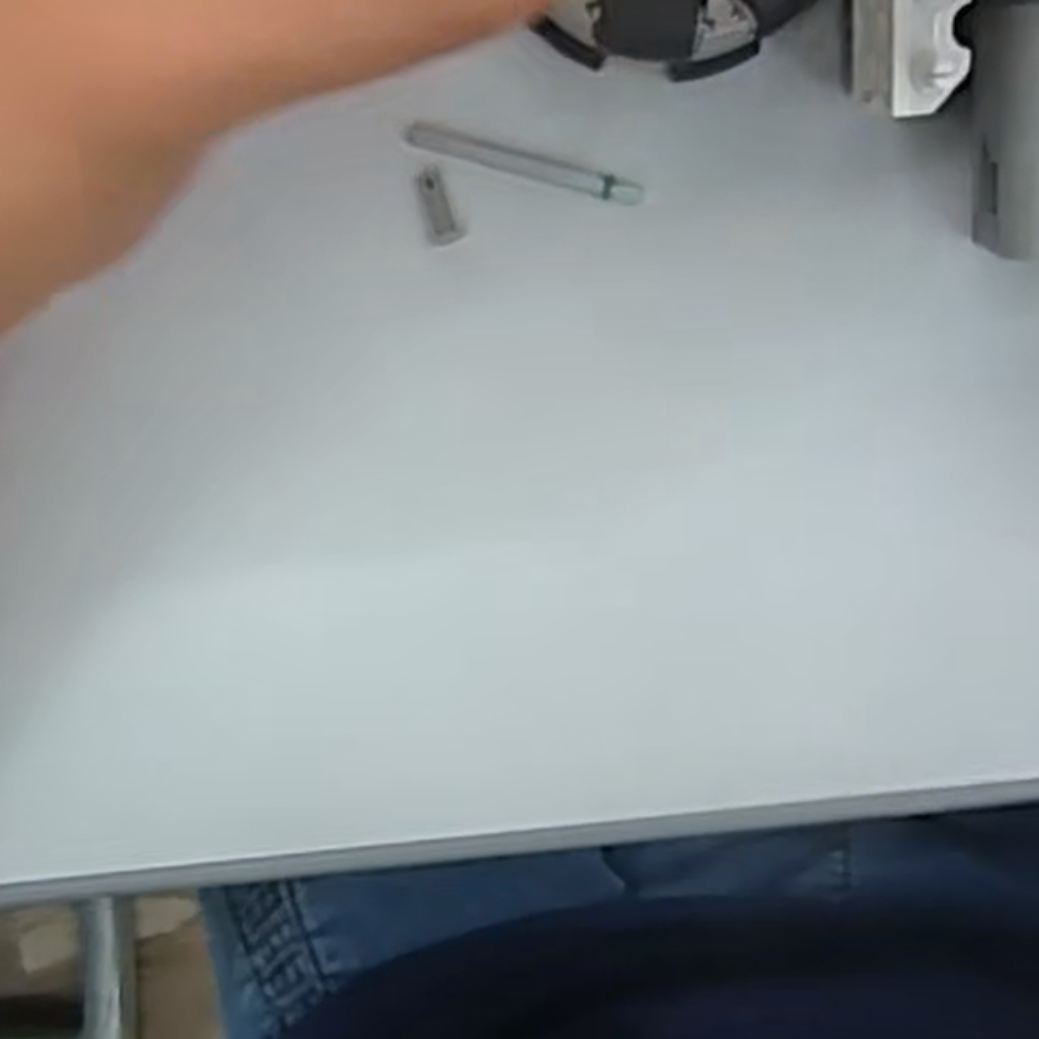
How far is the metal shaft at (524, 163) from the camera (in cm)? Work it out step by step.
Opposite edges: (405, 130), (643, 197)
Real size ≈ 4.4 cm
Size in pixels = sqrt((643 - 405)^2 + (197 - 130)^2) = 247 px
Focal length ≈ 1320 px
Depth = focal length * real size / size in pixels = 1320 * 4.4 / 247 = 23.5 cm
